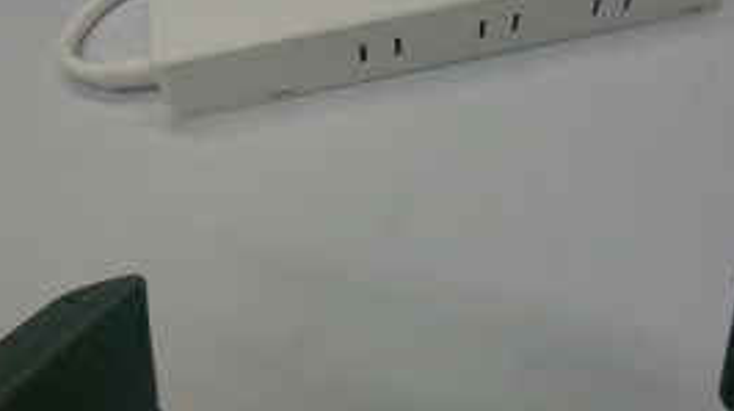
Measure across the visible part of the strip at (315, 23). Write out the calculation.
Actual size ≈ 22.9 cm
Edges: (70, 23), (647, 23)
Size in pixels = 647 - 70 = 577 px
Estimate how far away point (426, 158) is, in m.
0.20
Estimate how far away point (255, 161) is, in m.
0.20
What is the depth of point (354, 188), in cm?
19.0
